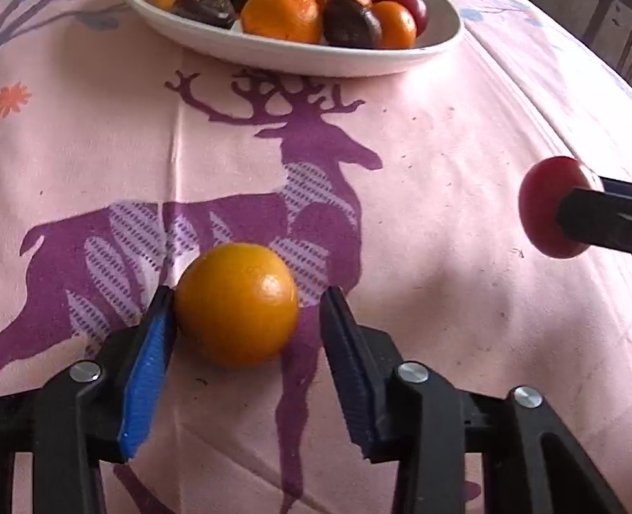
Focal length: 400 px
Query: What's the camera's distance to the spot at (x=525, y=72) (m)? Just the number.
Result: 0.284
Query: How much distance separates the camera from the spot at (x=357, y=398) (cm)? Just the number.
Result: 8.6
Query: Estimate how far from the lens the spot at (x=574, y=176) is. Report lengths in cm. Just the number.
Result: 12.6
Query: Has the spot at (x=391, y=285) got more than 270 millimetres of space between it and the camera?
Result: No.
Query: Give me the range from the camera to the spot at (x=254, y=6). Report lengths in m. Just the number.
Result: 0.181
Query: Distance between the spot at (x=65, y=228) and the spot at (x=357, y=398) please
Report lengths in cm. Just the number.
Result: 12.9
